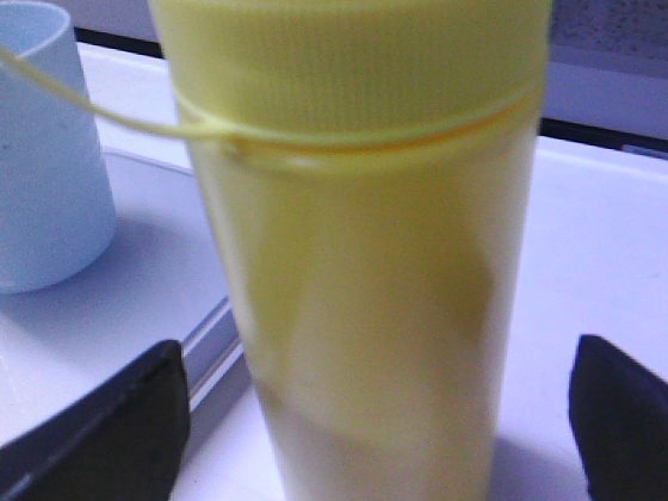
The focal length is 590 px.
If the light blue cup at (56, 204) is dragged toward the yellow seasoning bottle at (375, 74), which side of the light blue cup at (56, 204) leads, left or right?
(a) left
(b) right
b
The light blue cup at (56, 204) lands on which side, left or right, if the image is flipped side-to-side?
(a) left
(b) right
b
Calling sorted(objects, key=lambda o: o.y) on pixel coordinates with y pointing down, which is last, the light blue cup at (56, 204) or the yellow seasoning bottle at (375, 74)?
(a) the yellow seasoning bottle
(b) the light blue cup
b
